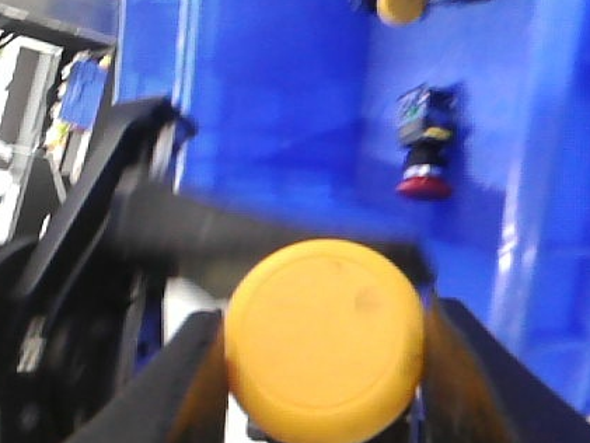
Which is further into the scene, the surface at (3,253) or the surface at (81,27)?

The surface at (81,27)

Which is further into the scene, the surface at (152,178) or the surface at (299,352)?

The surface at (152,178)

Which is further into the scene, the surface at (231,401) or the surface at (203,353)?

The surface at (231,401)

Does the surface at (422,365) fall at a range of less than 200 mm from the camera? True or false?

True

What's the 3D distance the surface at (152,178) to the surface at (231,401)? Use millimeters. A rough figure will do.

72 mm

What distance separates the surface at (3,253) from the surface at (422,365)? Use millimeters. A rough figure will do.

114 mm

